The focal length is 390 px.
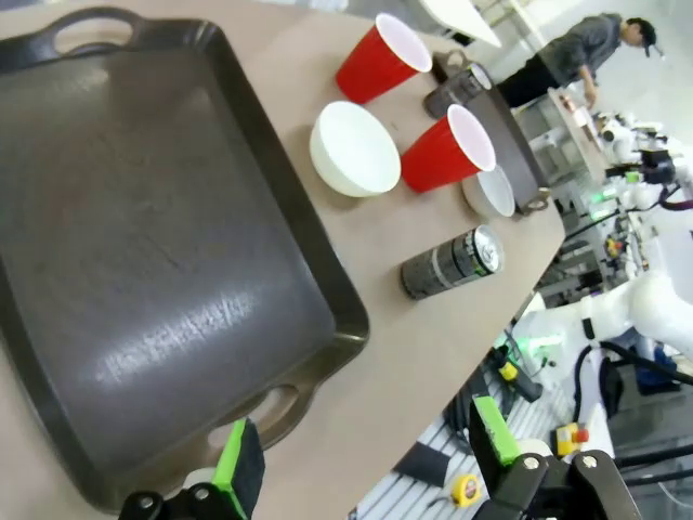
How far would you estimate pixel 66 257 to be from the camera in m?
0.23

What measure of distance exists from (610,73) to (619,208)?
70.86 inches

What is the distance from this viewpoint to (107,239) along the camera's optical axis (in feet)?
0.84

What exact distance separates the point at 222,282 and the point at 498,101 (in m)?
0.89

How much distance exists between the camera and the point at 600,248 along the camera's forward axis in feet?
7.19

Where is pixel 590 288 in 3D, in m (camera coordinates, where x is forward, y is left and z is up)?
(2.505, -1.801, -0.167)

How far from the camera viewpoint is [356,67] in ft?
1.53

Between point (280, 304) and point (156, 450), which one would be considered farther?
point (280, 304)

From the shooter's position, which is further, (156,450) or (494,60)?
(494,60)

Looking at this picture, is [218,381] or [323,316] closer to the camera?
[218,381]

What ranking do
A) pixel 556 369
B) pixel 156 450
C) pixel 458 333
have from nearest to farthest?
pixel 156 450 → pixel 458 333 → pixel 556 369

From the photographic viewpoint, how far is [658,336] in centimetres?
64.5

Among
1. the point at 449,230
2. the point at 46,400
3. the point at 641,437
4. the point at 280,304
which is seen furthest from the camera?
the point at 641,437

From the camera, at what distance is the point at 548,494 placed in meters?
0.08

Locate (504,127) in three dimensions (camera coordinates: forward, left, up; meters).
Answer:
(0.892, -0.397, 0.348)

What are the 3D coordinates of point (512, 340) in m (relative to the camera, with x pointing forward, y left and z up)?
(0.873, -0.399, -0.179)

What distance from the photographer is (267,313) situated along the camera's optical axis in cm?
33.0

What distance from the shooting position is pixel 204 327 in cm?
28.9

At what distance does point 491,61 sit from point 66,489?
13.048 feet

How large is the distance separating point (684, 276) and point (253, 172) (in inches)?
130.23

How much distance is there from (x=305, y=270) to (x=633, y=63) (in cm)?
406.3

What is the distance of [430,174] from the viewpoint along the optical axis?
1.631ft

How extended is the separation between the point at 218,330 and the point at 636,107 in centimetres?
414.9
